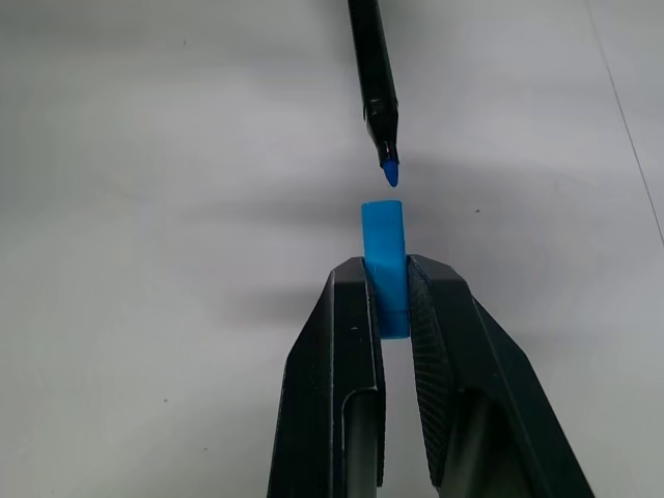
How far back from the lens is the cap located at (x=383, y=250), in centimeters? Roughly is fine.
10cm

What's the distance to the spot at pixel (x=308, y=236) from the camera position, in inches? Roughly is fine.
7in

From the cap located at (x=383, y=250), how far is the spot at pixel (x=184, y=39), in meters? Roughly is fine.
0.17m

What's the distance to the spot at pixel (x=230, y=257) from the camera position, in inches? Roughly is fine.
7in

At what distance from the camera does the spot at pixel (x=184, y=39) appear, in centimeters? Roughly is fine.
20cm

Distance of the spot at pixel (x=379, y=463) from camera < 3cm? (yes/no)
no

